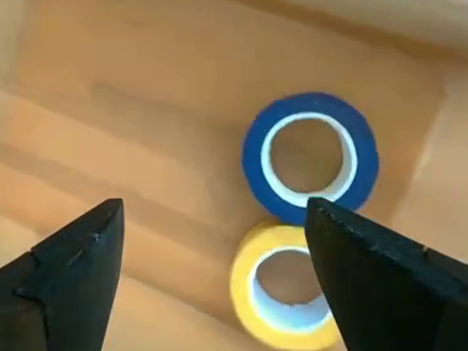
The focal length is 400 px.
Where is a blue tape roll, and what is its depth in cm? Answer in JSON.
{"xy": [314, 105], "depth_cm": 18.5}
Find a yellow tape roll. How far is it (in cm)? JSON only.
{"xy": [294, 328], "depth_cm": 19.4}
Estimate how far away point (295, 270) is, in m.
0.21
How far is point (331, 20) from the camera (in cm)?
19.5
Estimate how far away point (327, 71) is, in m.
0.20
